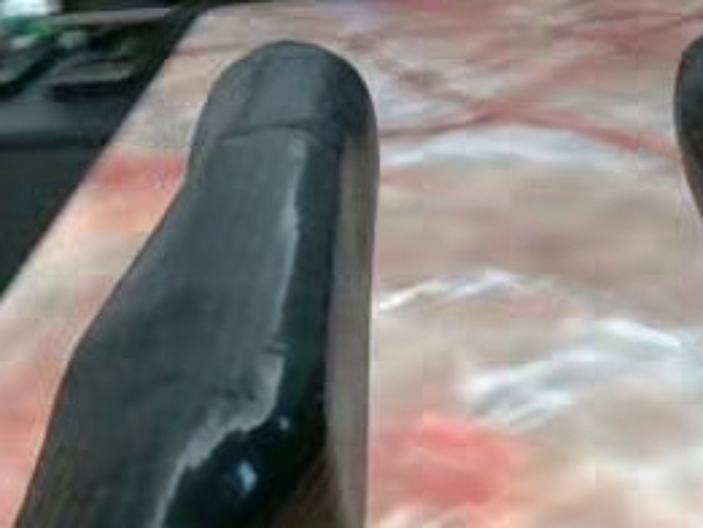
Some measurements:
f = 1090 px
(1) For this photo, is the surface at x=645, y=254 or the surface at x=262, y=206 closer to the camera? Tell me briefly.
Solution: It looks like the surface at x=262, y=206 is nearer.
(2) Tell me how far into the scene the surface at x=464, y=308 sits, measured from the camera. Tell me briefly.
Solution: Depth: 0.365 meters.
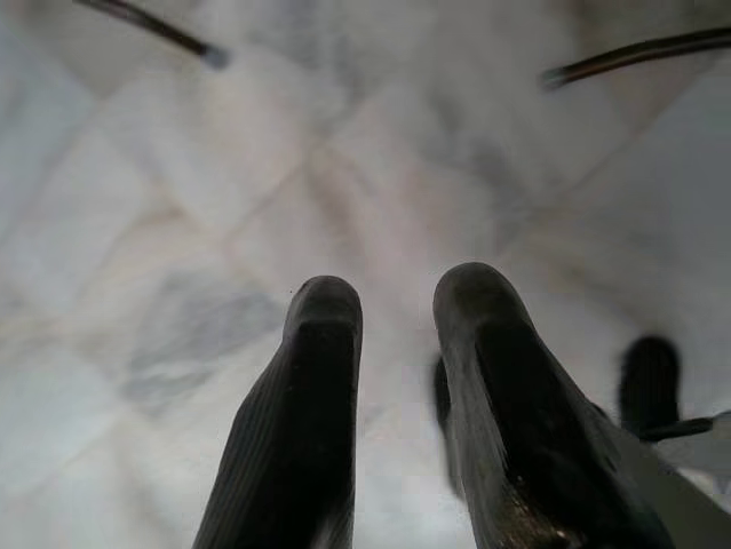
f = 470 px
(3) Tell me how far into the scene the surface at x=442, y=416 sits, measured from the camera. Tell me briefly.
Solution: Depth: 0.613 meters.
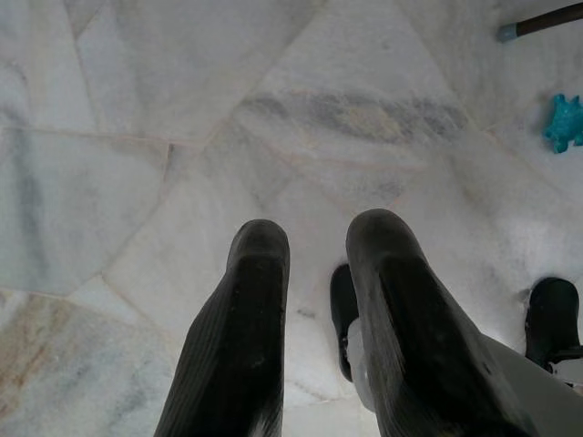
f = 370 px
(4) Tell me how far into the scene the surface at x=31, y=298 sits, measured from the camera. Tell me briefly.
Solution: Depth: 0.693 meters.
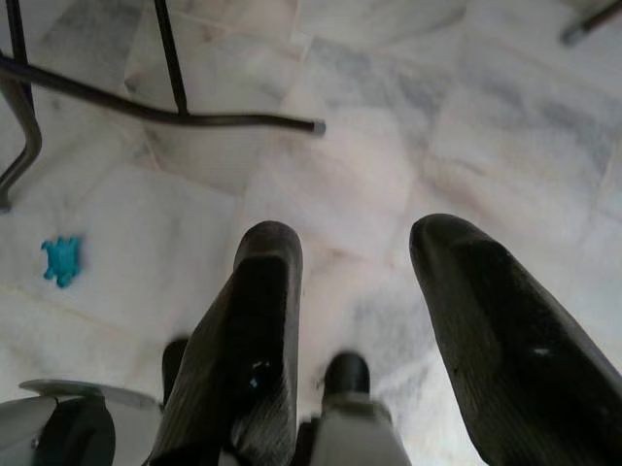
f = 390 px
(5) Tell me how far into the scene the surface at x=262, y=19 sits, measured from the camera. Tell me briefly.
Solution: Depth: 0.754 meters.
